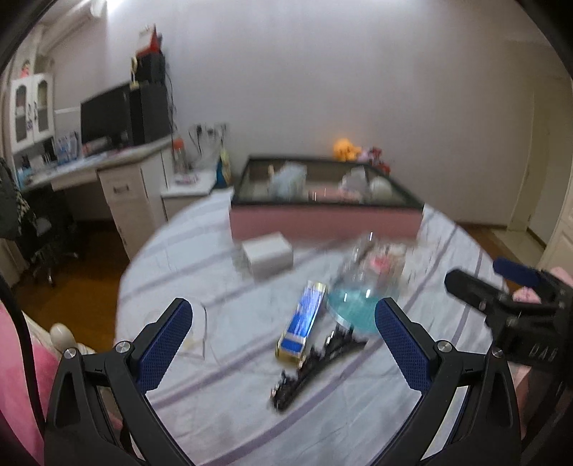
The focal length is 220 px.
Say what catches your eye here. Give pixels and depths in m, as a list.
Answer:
- black toothed hair clip (315,365): 0.139 m
- striped bed sheet (222,394): 0.119 m
- white box (267,253): 0.228 m

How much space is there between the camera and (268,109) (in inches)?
47.52

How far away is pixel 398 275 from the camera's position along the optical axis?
0.209 meters

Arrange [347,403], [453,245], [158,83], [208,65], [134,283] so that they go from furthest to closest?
1. [208,65]
2. [158,83]
3. [453,245]
4. [134,283]
5. [347,403]

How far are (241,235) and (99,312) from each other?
3.916ft

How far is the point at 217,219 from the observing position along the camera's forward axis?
0.321 meters

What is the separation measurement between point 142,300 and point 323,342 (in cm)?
17.6

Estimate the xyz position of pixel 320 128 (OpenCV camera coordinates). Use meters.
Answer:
(0.247, -0.689, 1.285)

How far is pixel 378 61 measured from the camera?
1.011 m

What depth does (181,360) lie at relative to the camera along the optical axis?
0.454 feet

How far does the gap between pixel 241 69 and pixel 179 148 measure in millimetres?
624

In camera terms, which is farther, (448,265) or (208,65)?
(208,65)

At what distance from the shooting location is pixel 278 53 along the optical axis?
100.3cm

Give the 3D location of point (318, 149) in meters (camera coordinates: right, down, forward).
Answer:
(0.237, -0.573, 1.362)

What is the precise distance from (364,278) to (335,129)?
1.322 meters

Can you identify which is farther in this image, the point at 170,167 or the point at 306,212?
the point at 170,167

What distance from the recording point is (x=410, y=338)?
69mm

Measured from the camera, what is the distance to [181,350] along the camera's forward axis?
5.74 inches
